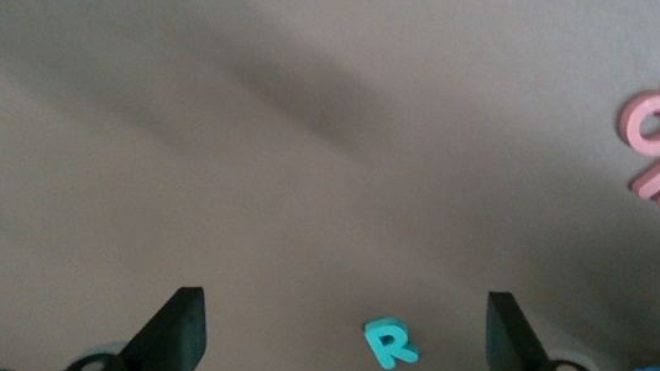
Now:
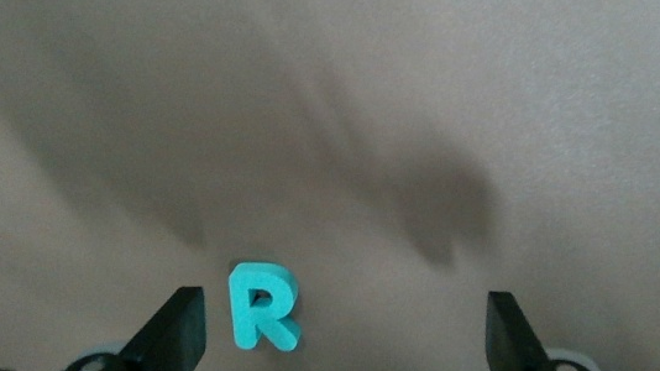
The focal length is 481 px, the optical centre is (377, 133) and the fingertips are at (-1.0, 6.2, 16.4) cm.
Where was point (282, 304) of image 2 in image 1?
[401, 340]
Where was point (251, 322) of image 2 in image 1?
[387, 353]
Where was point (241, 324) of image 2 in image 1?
[382, 356]
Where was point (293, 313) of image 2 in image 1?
[409, 340]
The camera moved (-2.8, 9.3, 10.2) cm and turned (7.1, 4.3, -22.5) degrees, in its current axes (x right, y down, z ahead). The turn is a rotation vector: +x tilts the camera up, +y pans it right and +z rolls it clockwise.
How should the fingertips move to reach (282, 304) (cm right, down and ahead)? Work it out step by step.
Same point in image 1: (401, 340)
Lens distortion: small
Corrected for the turn = (401, 340) rotated by (-7.1, -4.3, 22.5) degrees = (267, 400)
Disparity in y = 400 - 304 = 96 px
Pixels from centre = 400 - 133 = 267 px
Depth = (focal length · move down - pixels from centre · move ahead) / disparity = (481 · 9.3 - 267 · 10.2) / 96 = (4473.3 - 2723.4) / 96 = 1749.9 / 96 = 18.2 cm
Right of the camera = (x - centre x) · depth / focal length = (282 - 377) · 18.2 / 481 = -3.6 cm
Down from the camera = (y - centre y) · depth / focal length = (304 - 133) · 18.2 / 481 = 6.5 cm
Offset = (right, down, depth) - fingertips = (-3.6, 6.5, 18.2) - (-1.0, 6.2, 16.4) = (-2.6, 0.3, 1.8) cm
Between the fingers? no
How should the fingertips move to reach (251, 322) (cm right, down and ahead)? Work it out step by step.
Same point in image 1: (387, 353)
Lens distortion: small
Corrected for the turn = (387, 353) rotated by (-7.1, -4.3, 22.5) degrees = (248, 409)
Disparity in y = 409 - 322 = 87 px
Pixels from centre = 409 - 133 = 276 px
Depth = (focal length · move down - pixels from centre · move ahead) / disparity = (481 · 9.3 - 276 · 10.2) / 87 = (4473.3 - 2815.2) / 87 = 1658.1 / 87 = 19.1 cm
Right of the camera = (x - centre x) · depth / focal length = (251 - 377) · 19.1 / 481 = -5.0 cm
Down from the camera = (y - centre y) · depth / focal length = (322 - 133) · 19.1 / 481 = 7.5 cm
Offset = (right, down, depth) - fingertips = (-5.0, 7.5, 19.1) - (-1.0, 6.2, 16.4) = (-4.0, 1.3, 2.7) cm
Between the fingers? no
